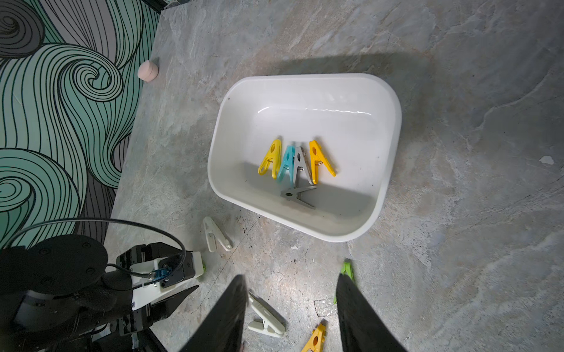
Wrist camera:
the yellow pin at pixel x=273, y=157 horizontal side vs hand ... Left.
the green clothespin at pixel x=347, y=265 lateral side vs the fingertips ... Right.
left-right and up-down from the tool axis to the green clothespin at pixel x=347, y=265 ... 7.3 cm right, 11.4 cm down.
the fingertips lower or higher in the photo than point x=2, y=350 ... Higher.
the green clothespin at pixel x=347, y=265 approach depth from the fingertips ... 10.8 cm.
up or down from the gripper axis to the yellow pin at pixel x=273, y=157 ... Down.
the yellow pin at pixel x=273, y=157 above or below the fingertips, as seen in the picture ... Above.
